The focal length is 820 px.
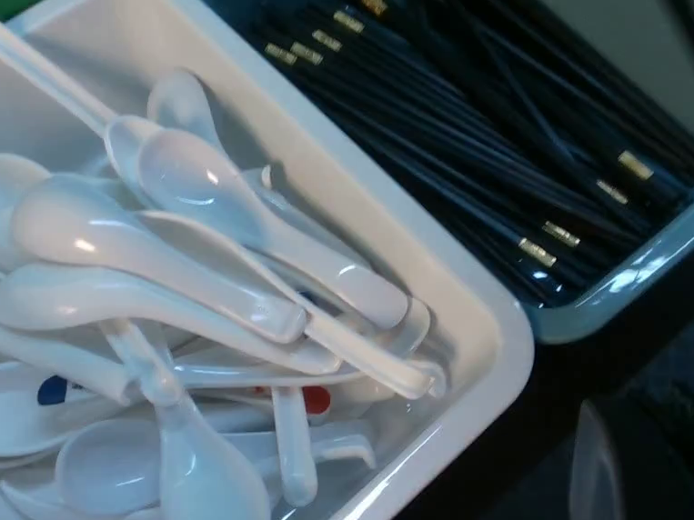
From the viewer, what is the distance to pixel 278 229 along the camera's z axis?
1.274 feet

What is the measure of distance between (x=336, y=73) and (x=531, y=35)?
0.125m

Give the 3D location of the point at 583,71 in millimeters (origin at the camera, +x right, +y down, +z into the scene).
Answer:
(143, -114, 498)

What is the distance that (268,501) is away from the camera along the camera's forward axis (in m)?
0.345

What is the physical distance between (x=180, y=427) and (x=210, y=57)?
0.194 meters

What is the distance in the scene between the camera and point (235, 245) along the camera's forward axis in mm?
384

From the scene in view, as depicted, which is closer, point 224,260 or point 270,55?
point 224,260

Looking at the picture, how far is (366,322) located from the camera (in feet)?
1.205

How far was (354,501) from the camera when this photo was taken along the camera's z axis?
300mm

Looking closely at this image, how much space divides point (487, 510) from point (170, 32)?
0.296 metres

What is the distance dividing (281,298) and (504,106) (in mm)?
198

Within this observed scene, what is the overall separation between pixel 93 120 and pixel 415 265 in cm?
18.0

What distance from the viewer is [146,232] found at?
14.67 inches

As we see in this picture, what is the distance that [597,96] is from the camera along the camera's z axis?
1.624 feet

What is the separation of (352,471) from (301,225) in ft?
0.382

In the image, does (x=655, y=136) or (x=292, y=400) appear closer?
(x=292, y=400)

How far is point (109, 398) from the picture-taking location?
35.8 centimetres

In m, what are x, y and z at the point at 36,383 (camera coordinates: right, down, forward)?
(-0.140, 0.056, 0.371)

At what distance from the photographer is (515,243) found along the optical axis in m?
0.449

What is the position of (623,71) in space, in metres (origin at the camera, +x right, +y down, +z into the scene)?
(0.168, -0.115, 0.501)
